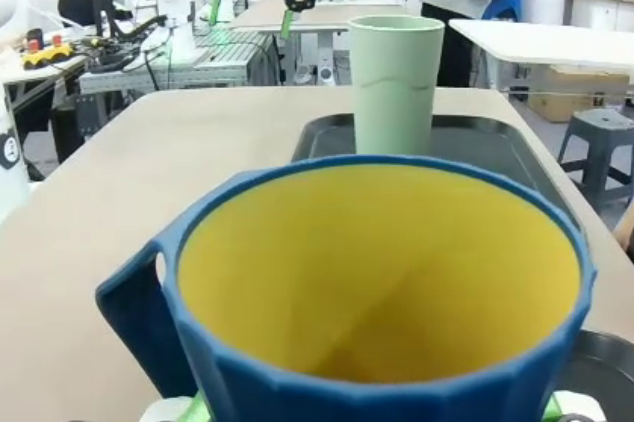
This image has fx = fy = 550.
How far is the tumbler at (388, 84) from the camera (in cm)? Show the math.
Actual span ≈ 7.5 cm
Edge pixels: (351, 84), (435, 84)
Span in pixels = 435 - 351 = 84 px
Depth = focal length × actual span / span in pixels = 550 × 7.5 / 84 = 49.1 cm
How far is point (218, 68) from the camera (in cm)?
166.1
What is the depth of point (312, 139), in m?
0.65
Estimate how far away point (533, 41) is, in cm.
138.9
